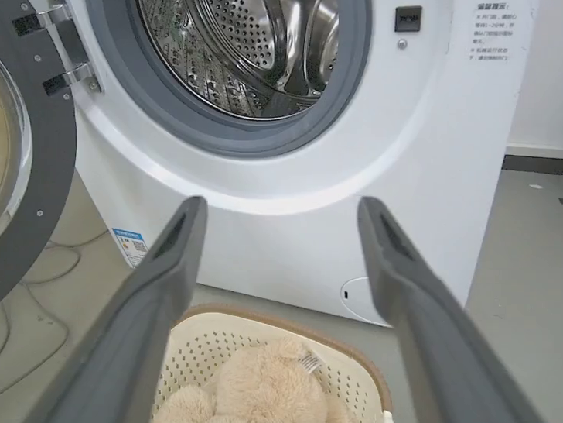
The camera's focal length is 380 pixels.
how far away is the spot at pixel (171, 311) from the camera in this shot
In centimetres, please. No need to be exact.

9

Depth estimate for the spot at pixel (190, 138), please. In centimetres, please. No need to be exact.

52

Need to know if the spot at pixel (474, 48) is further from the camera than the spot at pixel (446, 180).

No.

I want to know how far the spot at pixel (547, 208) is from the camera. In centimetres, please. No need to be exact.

80

